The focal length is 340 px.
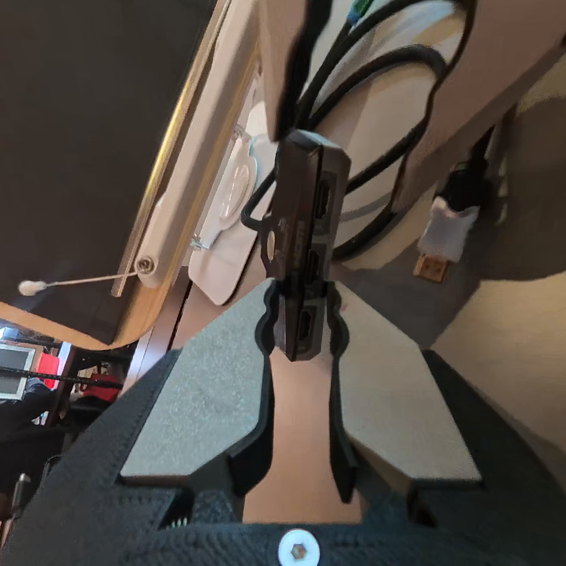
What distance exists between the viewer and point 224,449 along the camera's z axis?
0.066 metres

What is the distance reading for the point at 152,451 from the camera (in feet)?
0.219

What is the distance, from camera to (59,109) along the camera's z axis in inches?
10.04

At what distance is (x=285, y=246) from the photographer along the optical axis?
14.1cm

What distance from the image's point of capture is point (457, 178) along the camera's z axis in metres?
0.147

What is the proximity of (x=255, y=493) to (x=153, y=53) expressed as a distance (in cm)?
30.2

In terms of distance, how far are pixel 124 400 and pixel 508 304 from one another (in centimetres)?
13.5

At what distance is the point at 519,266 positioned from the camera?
0.424ft

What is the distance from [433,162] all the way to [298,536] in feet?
0.361

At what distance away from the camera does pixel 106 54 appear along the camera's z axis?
0.255 metres

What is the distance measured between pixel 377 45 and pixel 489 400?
0.857ft

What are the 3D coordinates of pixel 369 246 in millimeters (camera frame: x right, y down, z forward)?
(52, -21, 203)

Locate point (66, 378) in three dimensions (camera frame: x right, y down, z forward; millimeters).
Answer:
(-1054, 477, 1706)

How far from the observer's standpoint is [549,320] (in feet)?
0.375

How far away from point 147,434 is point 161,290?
7.82 inches

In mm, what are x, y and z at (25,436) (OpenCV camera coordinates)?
(-1220, 739, 1645)

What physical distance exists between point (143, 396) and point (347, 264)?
15.7cm

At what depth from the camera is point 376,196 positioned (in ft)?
0.694
